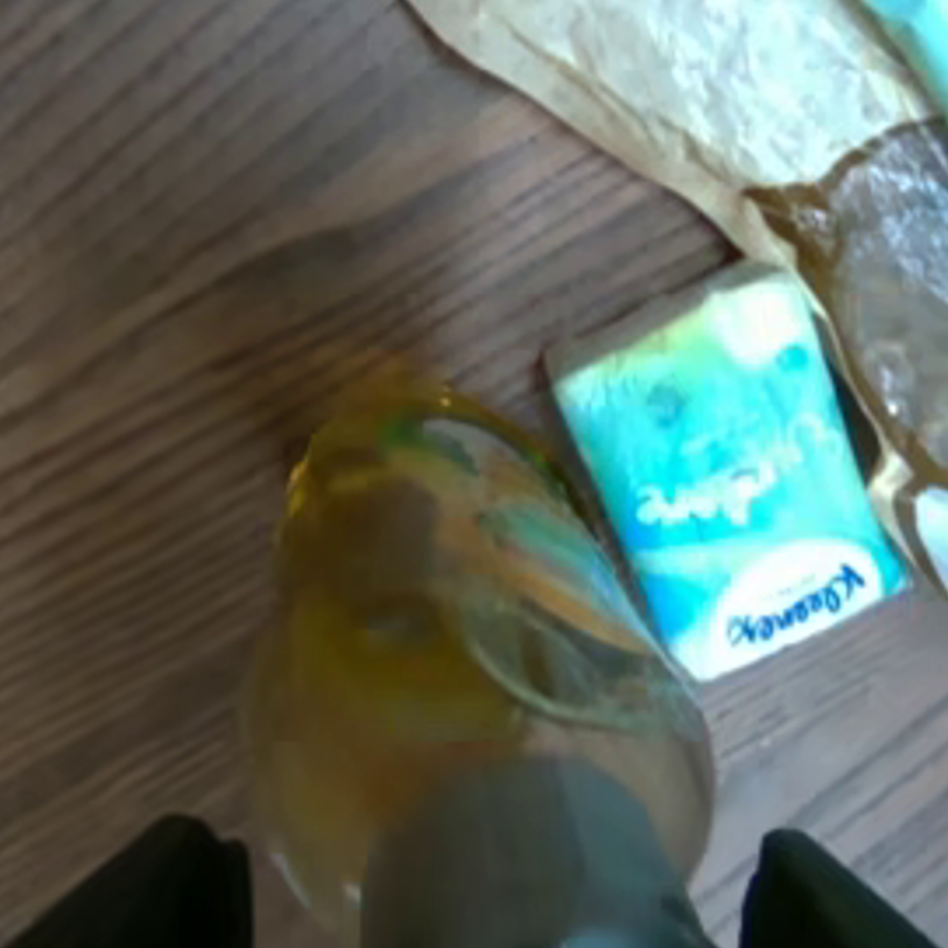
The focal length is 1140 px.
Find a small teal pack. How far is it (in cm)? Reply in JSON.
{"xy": [701, 411], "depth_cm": 21.6}
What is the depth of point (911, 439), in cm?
22.5
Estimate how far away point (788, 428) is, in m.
0.22
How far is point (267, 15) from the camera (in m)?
0.22
